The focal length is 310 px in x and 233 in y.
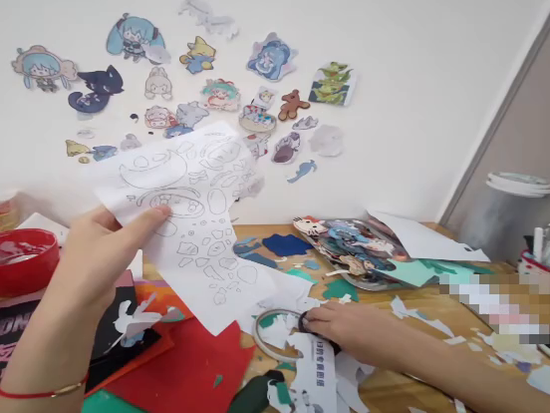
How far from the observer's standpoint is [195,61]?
1.529ft

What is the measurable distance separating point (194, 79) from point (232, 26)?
12.2cm

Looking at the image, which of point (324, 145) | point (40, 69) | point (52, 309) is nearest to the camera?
point (52, 309)

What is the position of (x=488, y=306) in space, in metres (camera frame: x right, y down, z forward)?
(0.321, 0.199, 0.562)

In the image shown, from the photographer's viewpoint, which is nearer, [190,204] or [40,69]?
[190,204]

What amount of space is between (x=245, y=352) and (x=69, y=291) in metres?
0.28

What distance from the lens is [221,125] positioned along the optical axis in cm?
29.9

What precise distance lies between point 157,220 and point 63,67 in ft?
1.35

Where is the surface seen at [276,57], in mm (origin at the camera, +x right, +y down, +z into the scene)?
(1, -338, 500)

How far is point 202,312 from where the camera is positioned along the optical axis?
0.870 feet

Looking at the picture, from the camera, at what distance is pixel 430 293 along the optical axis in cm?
58.9

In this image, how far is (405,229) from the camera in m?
0.72

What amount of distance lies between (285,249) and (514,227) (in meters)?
0.45

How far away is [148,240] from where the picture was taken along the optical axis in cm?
25.8

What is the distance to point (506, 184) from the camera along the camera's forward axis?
0.65m

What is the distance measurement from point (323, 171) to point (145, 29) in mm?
476

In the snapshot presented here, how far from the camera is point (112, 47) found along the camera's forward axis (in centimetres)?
41.9

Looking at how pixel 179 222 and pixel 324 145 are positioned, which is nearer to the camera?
pixel 179 222

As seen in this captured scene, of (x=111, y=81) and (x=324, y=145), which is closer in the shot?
(x=111, y=81)

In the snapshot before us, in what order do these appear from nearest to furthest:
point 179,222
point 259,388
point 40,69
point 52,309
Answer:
point 52,309
point 179,222
point 259,388
point 40,69

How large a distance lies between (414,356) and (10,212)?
0.62m

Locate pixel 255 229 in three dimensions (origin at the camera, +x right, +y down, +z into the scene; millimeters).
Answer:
(-49, 66, 712)

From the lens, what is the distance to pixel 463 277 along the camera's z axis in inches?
23.99
